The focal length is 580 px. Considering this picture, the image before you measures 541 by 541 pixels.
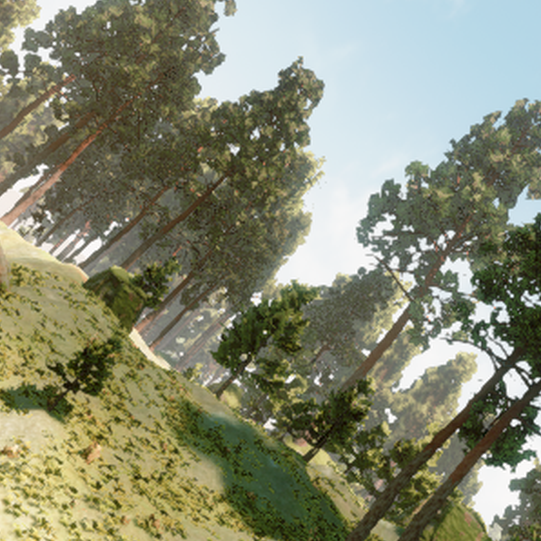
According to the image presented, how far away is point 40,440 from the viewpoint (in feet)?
63.0

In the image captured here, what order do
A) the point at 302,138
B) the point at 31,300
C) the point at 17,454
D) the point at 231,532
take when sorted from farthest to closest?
1. the point at 302,138
2. the point at 31,300
3. the point at 231,532
4. the point at 17,454

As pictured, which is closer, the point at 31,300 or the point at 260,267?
the point at 31,300

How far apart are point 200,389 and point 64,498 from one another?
55.8 feet

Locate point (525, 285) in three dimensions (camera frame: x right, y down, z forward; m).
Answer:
(11.82, 0.70, 27.59)

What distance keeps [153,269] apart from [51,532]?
27142 mm

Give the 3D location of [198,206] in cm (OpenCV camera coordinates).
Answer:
(-747, -662, 5910)

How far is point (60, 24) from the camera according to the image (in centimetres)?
7367

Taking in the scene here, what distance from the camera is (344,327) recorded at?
260 feet

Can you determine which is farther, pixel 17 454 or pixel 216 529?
pixel 216 529

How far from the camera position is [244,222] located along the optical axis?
6375 centimetres

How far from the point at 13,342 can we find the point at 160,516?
11354 mm

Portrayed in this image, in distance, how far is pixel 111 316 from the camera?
1386 inches

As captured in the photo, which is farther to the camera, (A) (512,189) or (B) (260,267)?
(A) (512,189)

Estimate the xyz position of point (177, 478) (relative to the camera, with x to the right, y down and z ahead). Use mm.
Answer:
(-3749, 8201, 22852)

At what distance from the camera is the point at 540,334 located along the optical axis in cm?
2442

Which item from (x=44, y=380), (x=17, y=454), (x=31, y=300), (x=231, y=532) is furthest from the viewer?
(x=31, y=300)

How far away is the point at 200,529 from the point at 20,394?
8235 millimetres

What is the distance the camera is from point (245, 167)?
175ft

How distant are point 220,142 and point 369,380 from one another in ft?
96.1

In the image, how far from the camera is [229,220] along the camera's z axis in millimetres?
60509

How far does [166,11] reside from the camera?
63667 millimetres

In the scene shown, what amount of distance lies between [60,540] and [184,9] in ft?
210
